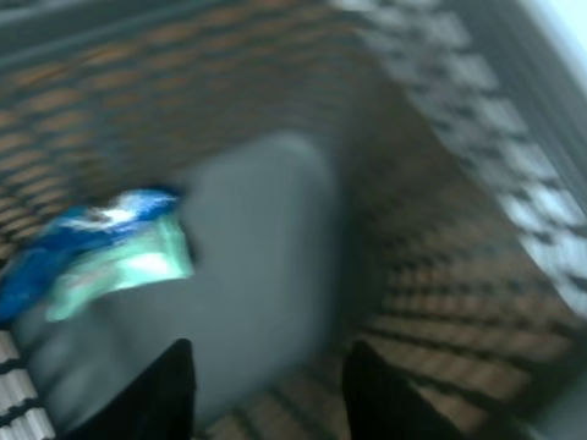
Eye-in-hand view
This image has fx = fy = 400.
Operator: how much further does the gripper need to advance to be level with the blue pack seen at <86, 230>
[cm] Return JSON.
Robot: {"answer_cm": 23.1}
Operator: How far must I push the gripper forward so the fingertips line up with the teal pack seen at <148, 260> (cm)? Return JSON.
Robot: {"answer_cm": 23.7}
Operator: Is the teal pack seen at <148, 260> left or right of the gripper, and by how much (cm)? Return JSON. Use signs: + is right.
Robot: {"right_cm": -10.7}
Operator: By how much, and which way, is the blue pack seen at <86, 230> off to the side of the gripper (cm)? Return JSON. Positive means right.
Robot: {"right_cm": -15.5}
